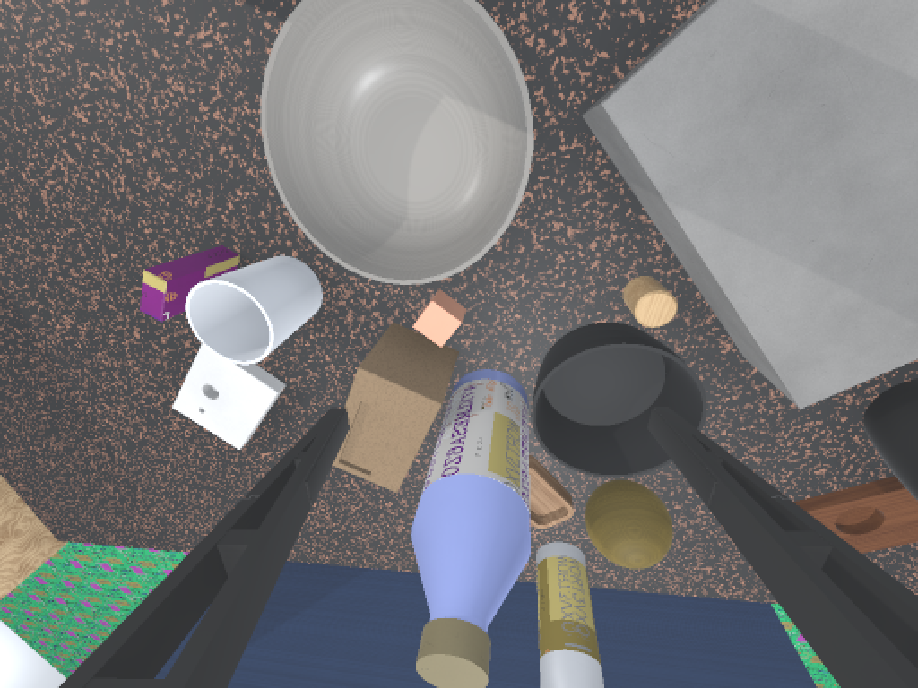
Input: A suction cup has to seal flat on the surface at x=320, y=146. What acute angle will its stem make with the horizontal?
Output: 44 degrees
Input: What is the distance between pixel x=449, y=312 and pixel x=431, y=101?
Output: 13 cm
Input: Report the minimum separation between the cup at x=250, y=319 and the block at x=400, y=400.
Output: 6 cm
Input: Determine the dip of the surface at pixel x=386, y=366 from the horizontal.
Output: 90 degrees
